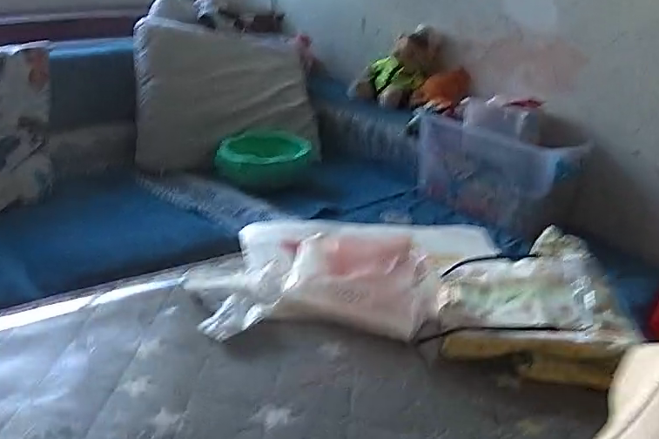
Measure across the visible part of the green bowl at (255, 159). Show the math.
True span ≈ 26.5 cm
Edges: (215, 160), (312, 160)
Apparent span = 312 − 215 = 97 px
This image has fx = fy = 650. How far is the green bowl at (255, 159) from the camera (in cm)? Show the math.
Depth = focal length × true span ÷ apparent span = 650 × 26.5 ÷ 97 = 177.6 cm
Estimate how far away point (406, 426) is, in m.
0.43
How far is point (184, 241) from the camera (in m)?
1.47
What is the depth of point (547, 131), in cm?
166.6
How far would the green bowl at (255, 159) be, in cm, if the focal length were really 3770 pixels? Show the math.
Depth = focal length × true span ÷ apparent span = 3770 × 26.5 ÷ 97 = 1029.9 cm
